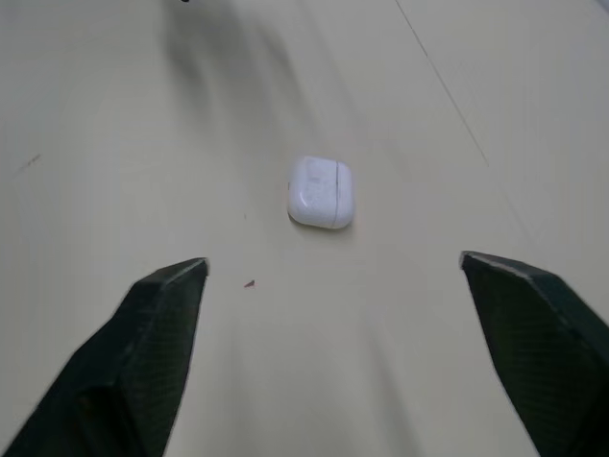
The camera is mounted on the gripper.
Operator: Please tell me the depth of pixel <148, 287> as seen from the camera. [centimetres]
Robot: 7.5 centimetres
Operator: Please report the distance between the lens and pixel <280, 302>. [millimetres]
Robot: 214 millimetres
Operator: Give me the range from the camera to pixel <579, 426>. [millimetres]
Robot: 60 millimetres
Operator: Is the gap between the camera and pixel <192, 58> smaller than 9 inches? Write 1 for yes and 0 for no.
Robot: 0
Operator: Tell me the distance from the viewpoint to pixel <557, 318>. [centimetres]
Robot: 6.4 centimetres
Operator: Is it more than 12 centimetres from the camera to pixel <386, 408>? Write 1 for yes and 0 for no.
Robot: 1
